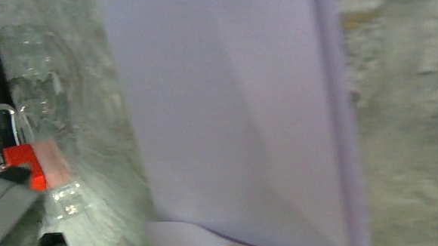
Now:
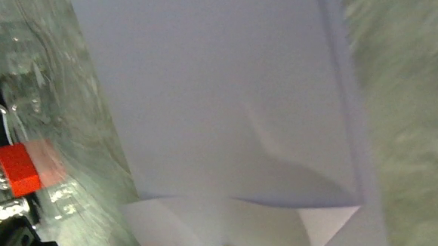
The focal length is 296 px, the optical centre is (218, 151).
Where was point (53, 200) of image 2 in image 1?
[56, 200]
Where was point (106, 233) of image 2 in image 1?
[116, 236]
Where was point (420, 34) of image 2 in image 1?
[415, 101]
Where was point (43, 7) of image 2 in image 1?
[70, 24]
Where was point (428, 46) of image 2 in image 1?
[421, 111]
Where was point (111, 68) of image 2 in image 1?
[137, 88]
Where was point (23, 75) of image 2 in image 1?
[38, 81]
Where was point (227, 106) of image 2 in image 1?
[250, 135]
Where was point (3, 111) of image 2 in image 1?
[12, 112]
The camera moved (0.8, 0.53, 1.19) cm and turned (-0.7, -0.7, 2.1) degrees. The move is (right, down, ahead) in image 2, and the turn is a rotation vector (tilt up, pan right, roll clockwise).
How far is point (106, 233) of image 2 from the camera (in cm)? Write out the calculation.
Match in image 1: (116, 236)
Lens distortion: small
With the camera's turn undone = (116, 236) rotated by (0.7, 0.7, -2.1) degrees = (123, 235)
Parallax in x = 123 - 106 = 17 px
Pixels from centre = 123 - 218 = -95 px
Depth = (focal length * move right - pixels from centre * move ahead) / parallax = (296 * 0.8 - (-95) * 1.19) / 17 = (236.8 - (-113.05)) / 17 = 349.85 / 17 = 20.6 cm
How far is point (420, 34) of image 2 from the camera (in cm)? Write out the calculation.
Match in image 1: (415, 101)
Lens distortion: small
With the camera's turn undone = (415, 101) rotated by (0.7, 0.7, -2.1) degrees = (419, 90)
Parallax in y = 90 - 34 = 56 px
Pixels from centre = 90 - 151 = -61 px
Depth = (focal length * move down - pixels from centre * move ahead) / parallax = (296 * 0.53 - (-61) * 1.19) / 56 = (156.88 - (-72.59)) / 56 = 229.47 / 56 = 4.1 cm
